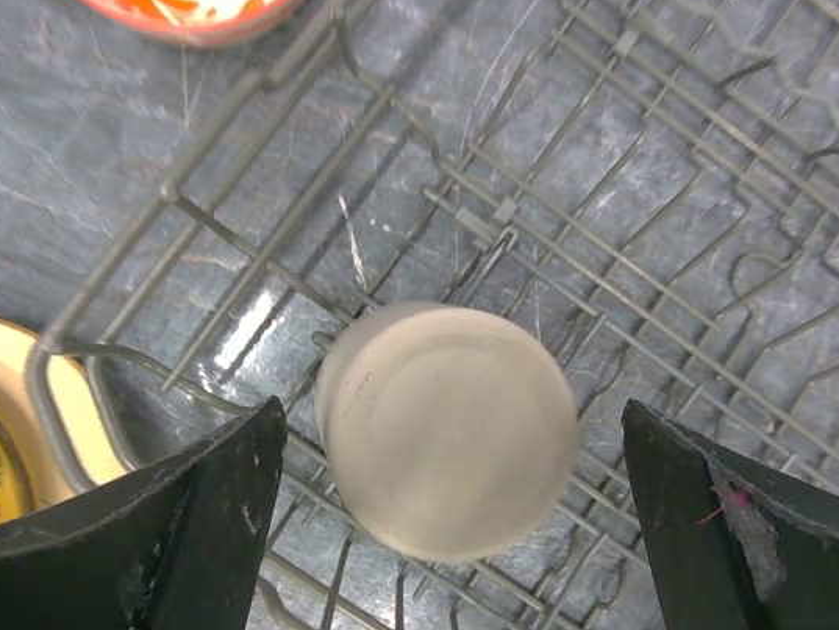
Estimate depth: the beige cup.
142 millimeters
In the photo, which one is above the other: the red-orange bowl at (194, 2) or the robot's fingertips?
the red-orange bowl at (194, 2)
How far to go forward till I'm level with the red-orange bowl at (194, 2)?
201 millimeters
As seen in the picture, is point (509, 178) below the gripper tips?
no
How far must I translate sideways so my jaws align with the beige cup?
left by 2 millimeters
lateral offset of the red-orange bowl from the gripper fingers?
left by 113 millimeters
